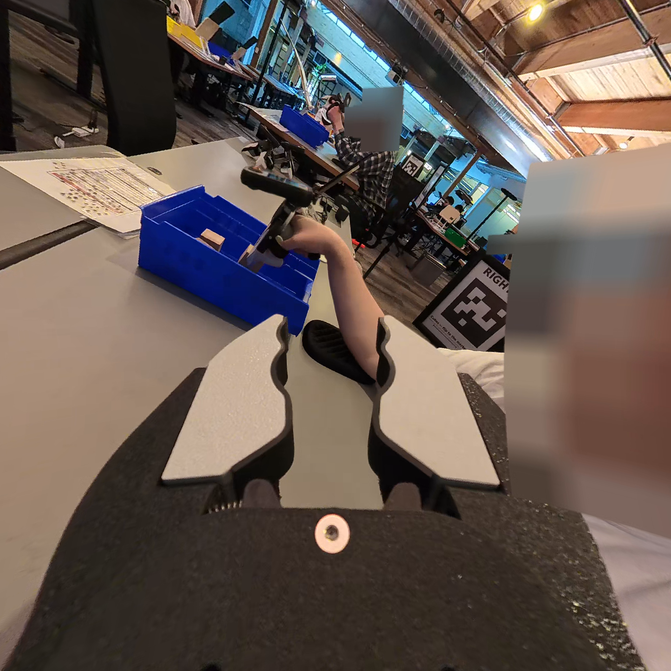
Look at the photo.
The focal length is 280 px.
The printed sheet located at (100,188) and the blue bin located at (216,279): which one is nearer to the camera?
blue bin
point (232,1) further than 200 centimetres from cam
yes
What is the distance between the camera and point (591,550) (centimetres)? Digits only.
5.2
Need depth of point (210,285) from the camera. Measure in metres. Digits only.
0.469
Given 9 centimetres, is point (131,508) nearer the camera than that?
yes
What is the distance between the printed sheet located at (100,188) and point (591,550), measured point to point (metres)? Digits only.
0.773
